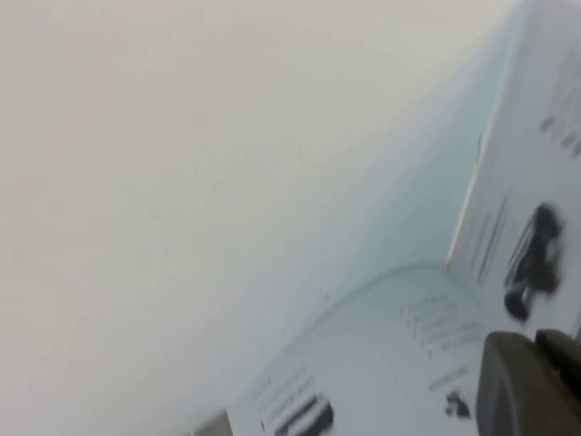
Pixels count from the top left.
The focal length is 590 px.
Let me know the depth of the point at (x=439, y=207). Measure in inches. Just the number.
16.2
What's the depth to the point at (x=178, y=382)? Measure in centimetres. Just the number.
41.8
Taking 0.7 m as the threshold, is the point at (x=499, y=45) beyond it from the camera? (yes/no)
No.
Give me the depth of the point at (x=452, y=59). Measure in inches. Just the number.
13.1
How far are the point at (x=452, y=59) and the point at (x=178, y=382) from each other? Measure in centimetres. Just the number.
27.8
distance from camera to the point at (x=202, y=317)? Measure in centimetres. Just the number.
38.5
